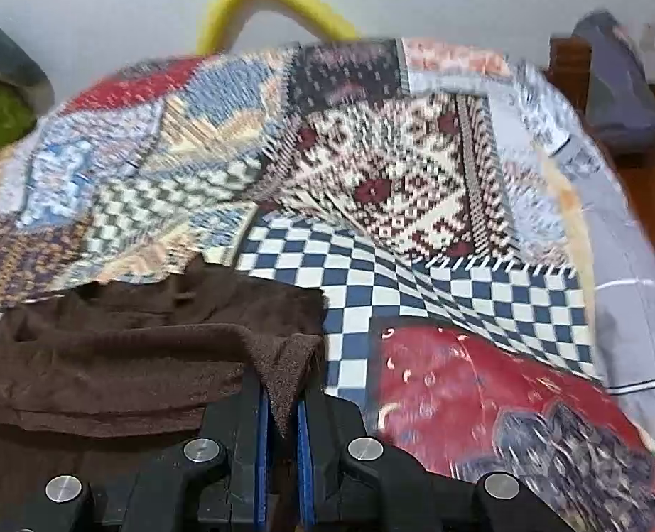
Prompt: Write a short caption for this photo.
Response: Gripper holding brown cloth over a patchwork cover

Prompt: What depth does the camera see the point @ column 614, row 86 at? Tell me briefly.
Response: Roughly 914mm from the viewpoint.

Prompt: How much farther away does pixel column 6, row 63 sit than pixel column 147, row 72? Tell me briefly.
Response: Just about 501mm.

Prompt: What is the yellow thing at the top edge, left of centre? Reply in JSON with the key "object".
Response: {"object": "curved yellow tube-like object"}

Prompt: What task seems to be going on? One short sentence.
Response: A gripper is handling a brown garment on a bed, perhaps to fold it.

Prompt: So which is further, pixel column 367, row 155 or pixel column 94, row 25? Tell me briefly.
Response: Pixel column 94, row 25, it's more distant.

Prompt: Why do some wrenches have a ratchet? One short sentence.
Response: A ratchet lets you keep turning a fastener without lifting the wrench off and repositioning it each time.

